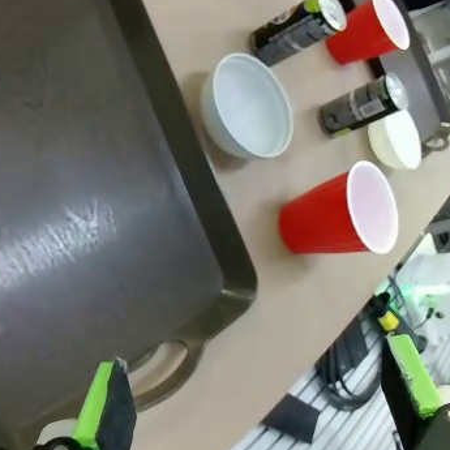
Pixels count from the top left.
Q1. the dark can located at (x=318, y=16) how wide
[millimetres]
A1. 49 millimetres or so.

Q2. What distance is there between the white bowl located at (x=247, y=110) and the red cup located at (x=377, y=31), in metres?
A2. It comes to 0.280 metres.

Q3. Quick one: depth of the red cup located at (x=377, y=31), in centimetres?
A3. I'd estimate 65.0 centimetres.

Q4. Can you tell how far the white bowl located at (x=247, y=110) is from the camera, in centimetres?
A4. Close to 51.9 centimetres.

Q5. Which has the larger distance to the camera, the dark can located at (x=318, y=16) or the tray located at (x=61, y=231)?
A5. Probably the dark can.

